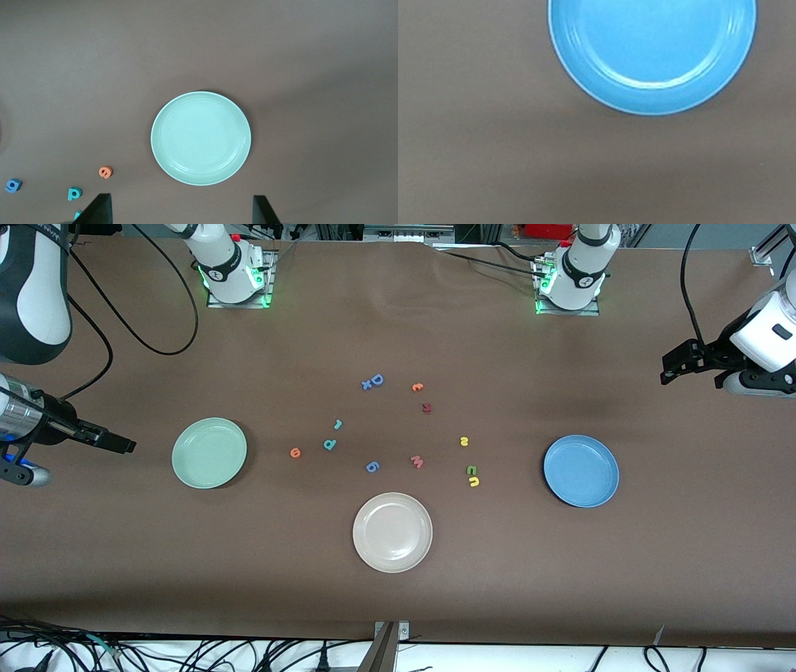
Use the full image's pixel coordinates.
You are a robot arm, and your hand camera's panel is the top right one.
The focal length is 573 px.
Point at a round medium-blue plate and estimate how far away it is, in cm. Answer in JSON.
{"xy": [653, 12], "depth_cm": 56.2}
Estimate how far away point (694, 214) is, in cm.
59.5
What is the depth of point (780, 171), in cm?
59.0
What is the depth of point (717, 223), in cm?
59.7
